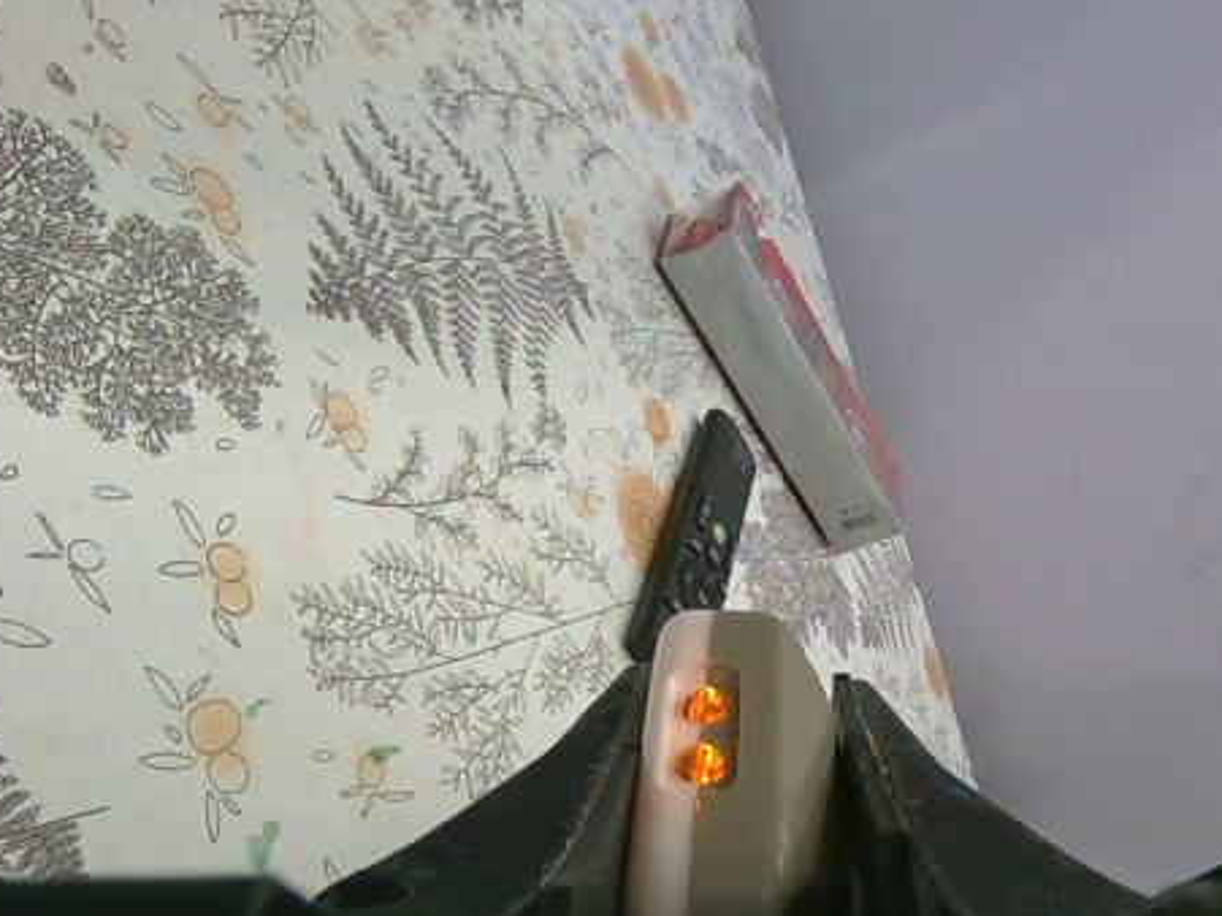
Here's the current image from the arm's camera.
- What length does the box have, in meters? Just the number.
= 0.195
